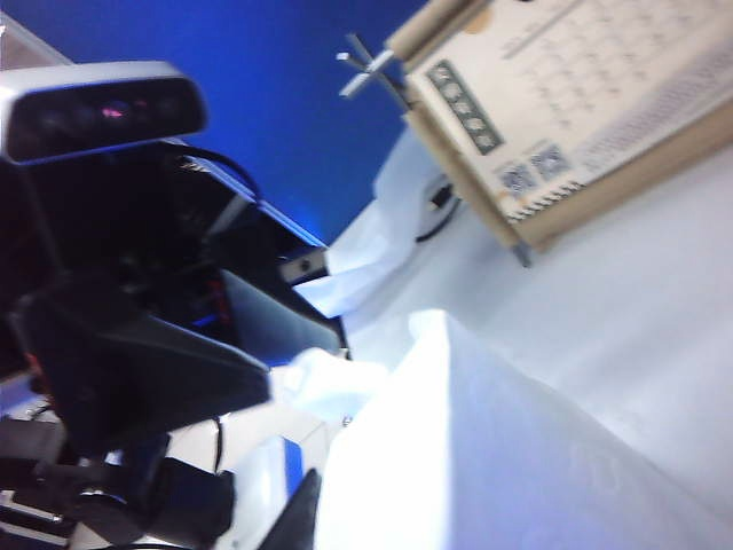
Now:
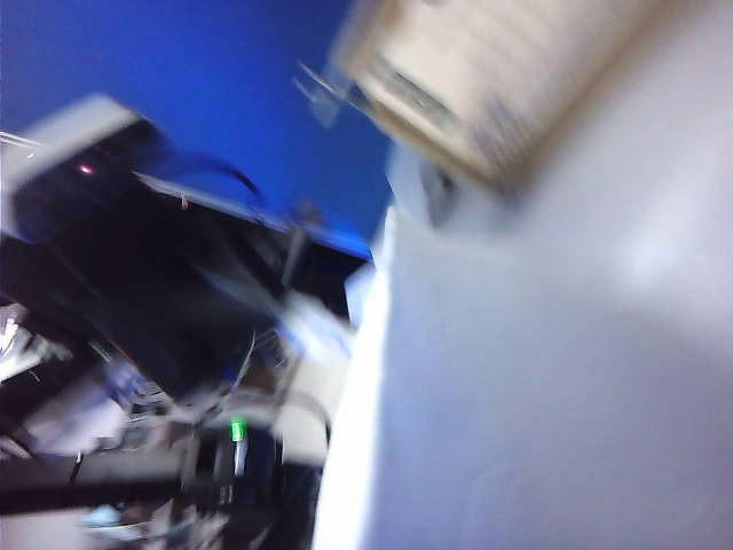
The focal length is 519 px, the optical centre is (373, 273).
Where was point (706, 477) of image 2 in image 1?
out of view
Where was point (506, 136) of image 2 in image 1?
[548, 188]
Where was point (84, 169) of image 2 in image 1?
moved
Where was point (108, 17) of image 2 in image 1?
out of view
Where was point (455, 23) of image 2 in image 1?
[545, 50]
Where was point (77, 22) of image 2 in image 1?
out of view
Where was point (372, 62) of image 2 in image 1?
[434, 57]
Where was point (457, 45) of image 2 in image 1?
[538, 74]
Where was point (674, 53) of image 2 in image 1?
out of view
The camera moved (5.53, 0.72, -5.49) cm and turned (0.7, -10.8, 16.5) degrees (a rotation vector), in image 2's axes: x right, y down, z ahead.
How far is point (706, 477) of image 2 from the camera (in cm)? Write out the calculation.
In image 1: out of view, so can't triangulate
Estimated depth ≈ 20.0 cm
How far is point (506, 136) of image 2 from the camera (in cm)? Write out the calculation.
In image 1: (548, 188)
Lens distortion: small
Without the rotation = (548, 188) rotated by (-0.7, 10.8, -16.5) degrees = (629, 123)
Parallax in x = 629 - 506 = 123 px
Pixels from centre = 629 - 373 = 256 px
Depth = (focal length * move right - pixels from centre * move ahead) / parallax = (519 * 5.53 - 256 * (-5.49)) / 123 = (2870.07 - (-1405.44)) / 123 = 4275.51 / 123 = 34.8 cm
